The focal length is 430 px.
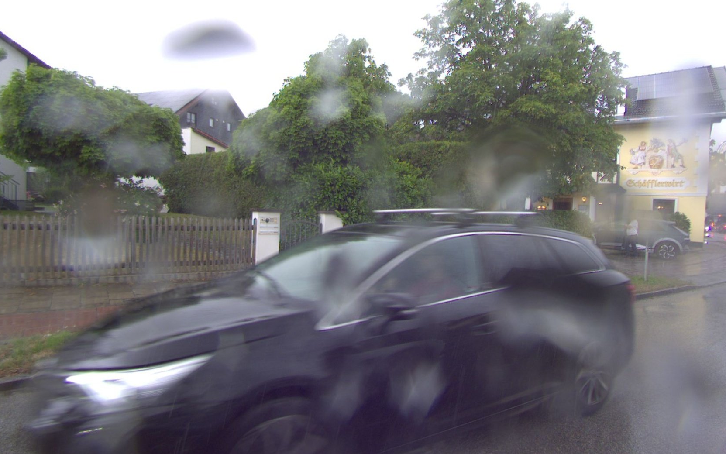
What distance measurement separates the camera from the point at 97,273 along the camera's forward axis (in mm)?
7106

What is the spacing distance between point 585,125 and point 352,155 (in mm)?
8691

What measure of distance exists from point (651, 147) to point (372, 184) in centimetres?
2174

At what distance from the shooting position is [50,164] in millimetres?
10661

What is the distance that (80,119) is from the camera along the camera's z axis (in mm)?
9586

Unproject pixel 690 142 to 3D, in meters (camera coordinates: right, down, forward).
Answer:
(17.64, -4.39, 23.71)

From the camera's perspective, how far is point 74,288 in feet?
22.5

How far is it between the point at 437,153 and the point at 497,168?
2.72 m

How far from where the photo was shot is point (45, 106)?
30.7 ft

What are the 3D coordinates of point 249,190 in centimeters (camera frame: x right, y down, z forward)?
(-489, -150, 1841)

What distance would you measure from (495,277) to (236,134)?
315 inches

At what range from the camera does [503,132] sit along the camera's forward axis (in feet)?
47.6

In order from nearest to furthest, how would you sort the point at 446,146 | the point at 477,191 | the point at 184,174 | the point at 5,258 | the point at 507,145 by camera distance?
1. the point at 5,258
2. the point at 446,146
3. the point at 477,191
4. the point at 507,145
5. the point at 184,174

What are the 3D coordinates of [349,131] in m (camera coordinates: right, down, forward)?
(-0.31, -2.08, 9.67)

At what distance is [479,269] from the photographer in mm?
3580

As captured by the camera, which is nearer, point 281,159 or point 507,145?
point 281,159

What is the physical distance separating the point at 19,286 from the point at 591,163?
1494cm

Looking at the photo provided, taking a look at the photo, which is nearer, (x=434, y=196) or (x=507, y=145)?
(x=434, y=196)

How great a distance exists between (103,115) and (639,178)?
87.1ft

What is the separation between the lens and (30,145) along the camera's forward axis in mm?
10251

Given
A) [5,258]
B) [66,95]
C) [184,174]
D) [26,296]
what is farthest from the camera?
[184,174]

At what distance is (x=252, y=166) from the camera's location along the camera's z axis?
31.9 ft

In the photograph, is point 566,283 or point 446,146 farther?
point 446,146
